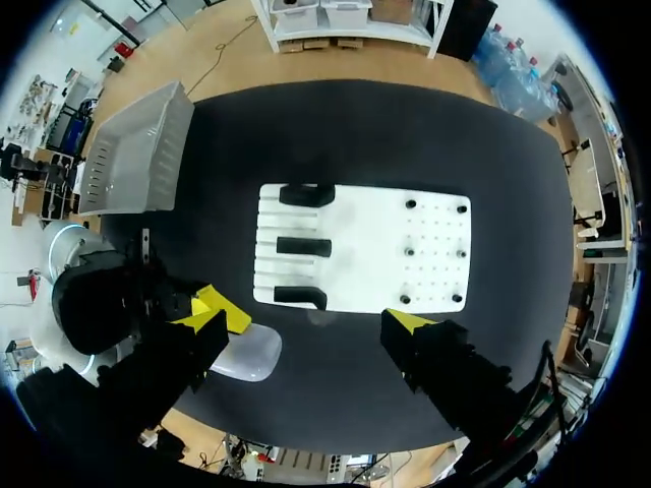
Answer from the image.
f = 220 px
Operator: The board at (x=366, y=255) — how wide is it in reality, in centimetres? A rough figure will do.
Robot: 16
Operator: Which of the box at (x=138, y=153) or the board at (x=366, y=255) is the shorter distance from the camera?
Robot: board
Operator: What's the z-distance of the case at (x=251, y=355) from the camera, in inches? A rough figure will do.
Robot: 4
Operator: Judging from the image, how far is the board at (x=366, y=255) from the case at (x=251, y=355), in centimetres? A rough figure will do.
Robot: 19
